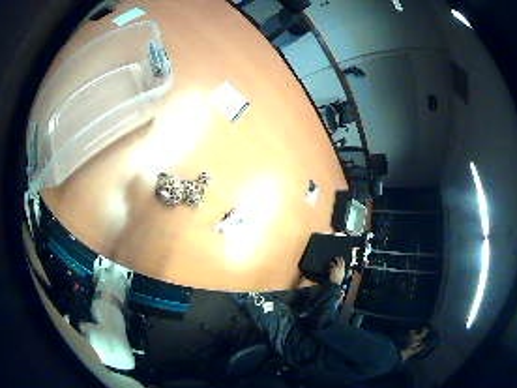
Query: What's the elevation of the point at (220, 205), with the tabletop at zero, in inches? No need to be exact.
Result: approx. 0 inches
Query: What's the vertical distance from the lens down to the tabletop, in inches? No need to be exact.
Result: approx. 19 inches
